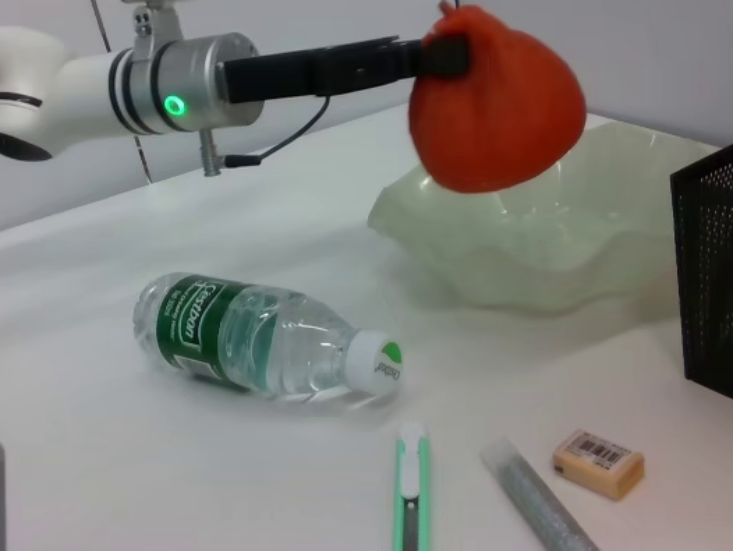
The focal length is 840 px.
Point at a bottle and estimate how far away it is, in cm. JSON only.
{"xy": [261, 339], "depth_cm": 46.8}
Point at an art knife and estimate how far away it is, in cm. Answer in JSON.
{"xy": [411, 495], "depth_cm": 37.3}
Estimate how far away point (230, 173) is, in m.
0.920
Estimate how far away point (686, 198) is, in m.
0.379
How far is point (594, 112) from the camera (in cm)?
83.5
